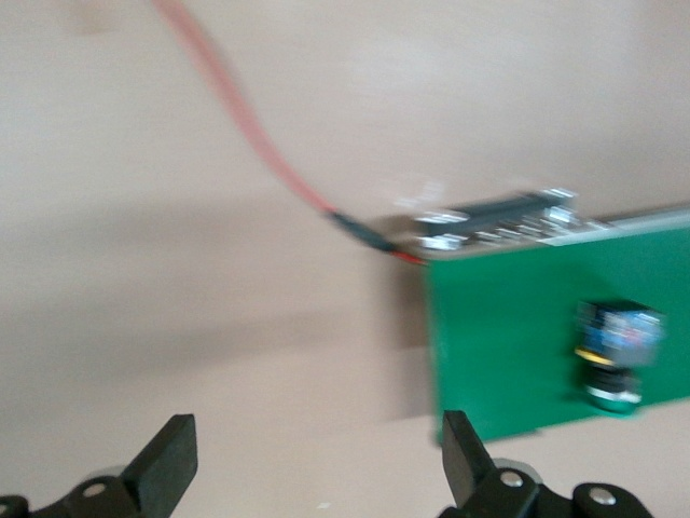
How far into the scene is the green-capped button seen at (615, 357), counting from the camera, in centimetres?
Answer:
Roughly 28.4 cm.
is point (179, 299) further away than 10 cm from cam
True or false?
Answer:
True.
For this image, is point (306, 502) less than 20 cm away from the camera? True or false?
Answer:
False.
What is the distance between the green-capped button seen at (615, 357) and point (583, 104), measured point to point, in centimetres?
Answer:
Roughly 19.3 cm.
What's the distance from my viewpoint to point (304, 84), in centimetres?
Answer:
Roughly 29.2 cm.
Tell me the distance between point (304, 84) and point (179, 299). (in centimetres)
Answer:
Roughly 18.6 cm.
